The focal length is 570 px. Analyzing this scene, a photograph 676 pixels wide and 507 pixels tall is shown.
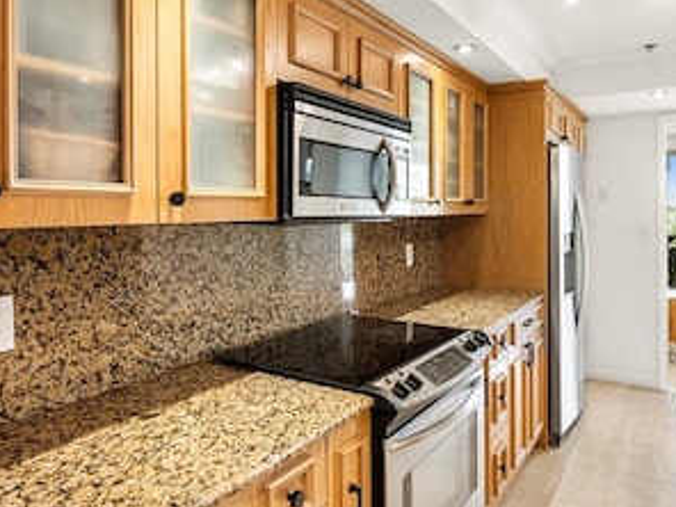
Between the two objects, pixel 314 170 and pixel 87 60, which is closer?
pixel 87 60

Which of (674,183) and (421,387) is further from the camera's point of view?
(674,183)

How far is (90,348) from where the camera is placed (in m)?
1.52

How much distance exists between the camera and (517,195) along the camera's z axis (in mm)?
3408

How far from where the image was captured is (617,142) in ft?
14.9

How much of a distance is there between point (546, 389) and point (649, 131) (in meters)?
2.33

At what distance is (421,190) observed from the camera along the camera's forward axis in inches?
101

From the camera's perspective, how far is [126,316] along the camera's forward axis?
5.28 ft

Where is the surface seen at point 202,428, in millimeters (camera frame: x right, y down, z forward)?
(-309, 396, 1308)

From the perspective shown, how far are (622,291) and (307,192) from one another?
372 centimetres

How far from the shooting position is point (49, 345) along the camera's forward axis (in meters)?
1.42

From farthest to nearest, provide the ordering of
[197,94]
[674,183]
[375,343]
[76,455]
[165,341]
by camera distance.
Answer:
1. [674,183]
2. [375,343]
3. [165,341]
4. [197,94]
5. [76,455]

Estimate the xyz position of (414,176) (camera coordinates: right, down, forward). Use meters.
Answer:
(0.34, -0.34, 2.51)

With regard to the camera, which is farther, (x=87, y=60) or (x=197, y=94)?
(x=197, y=94)

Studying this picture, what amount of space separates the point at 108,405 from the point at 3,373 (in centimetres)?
25

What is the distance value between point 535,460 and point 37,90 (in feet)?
10.3

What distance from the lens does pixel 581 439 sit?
11.6ft

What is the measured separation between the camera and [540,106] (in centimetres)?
335

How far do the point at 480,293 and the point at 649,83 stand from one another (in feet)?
5.87

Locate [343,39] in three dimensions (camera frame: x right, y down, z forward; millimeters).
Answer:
(22, -758, 2008)

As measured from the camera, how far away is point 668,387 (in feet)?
14.6

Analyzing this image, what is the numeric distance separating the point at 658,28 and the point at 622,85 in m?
0.61

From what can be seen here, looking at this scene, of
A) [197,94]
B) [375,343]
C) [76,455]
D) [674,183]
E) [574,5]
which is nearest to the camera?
[76,455]
